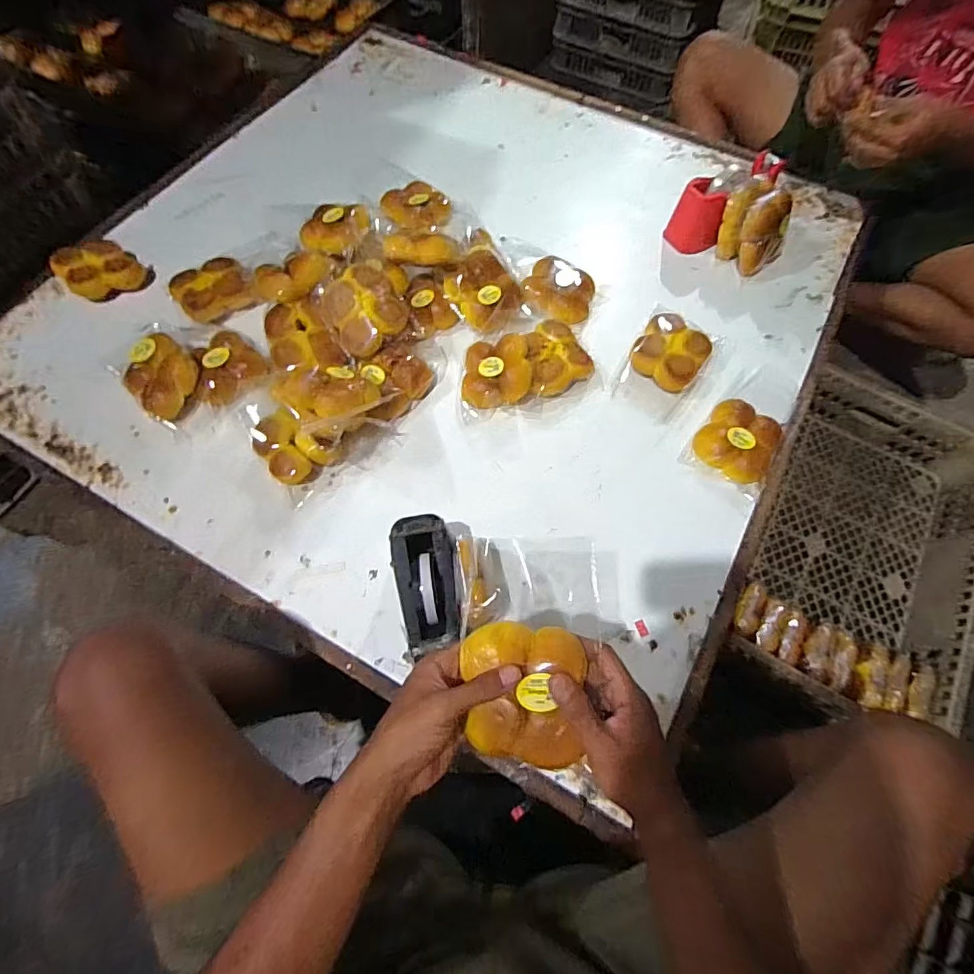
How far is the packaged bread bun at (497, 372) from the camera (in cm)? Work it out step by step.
Opposite edges: (505, 335), (505, 407)
Physical size ≈ 11.0 cm
Size in pixels = 407 − 335 = 72 px
Focal length ≈ 500 px
Depth = focal length × physical size ÷ size in pixels = 500 × 11.0 ÷ 72 = 76.4 cm
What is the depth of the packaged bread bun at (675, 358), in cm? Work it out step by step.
Opposite edges: (682, 317), (641, 377)
Physical size ≈ 11.3 cm
Size in pixels = √((682 − 641)² + (377 − 317)²) = 73 px
Depth = focal length × physical size ÷ size in pixels = 500 × 11.3 ÷ 73 = 77.4 cm
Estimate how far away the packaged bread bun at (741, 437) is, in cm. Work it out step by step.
Opposite edges: (701, 426), (769, 469)
Physical size ≈ 11.9 cm
Size in pixels = √((769 − 701)² + (469 − 426)²) = 80 px
Depth = focal length × physical size ÷ size in pixels = 500 × 11.9 ÷ 80 = 74.4 cm
